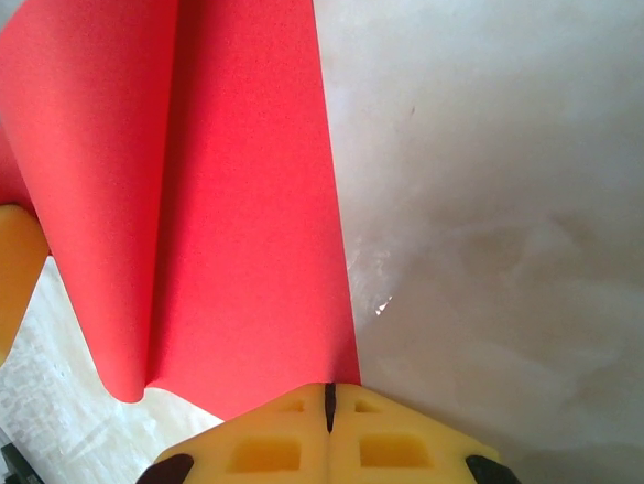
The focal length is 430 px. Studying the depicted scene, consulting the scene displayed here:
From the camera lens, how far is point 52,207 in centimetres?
9.8

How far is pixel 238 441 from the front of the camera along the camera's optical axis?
0.070m

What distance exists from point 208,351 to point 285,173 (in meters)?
0.064

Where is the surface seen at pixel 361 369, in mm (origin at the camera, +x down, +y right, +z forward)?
(26, 8, 87)

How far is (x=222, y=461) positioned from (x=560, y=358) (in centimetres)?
5.1

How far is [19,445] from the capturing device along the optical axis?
440 mm

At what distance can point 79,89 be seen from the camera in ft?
0.261

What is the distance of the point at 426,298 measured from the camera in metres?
0.072

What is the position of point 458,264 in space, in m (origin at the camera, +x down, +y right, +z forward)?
(0.003, 0.021, 0.067)

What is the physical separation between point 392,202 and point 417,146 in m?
0.010

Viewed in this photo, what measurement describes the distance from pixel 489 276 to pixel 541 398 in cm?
2.0

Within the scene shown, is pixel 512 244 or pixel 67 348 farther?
pixel 67 348

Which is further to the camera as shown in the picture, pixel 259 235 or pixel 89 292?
pixel 89 292

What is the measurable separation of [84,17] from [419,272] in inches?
2.77

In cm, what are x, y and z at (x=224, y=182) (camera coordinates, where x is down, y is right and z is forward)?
(-1.3, -2.1, 9.5)

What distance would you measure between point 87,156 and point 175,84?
0.023 m

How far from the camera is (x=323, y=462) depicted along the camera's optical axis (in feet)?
0.204

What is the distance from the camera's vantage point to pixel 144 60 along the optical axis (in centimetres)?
8.1

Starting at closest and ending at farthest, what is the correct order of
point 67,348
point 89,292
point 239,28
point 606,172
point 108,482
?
1. point 606,172
2. point 239,28
3. point 89,292
4. point 67,348
5. point 108,482

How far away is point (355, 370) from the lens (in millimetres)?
88

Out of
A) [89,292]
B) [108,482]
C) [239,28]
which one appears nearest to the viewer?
[239,28]

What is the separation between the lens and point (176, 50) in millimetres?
89

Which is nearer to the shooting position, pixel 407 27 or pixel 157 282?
pixel 407 27
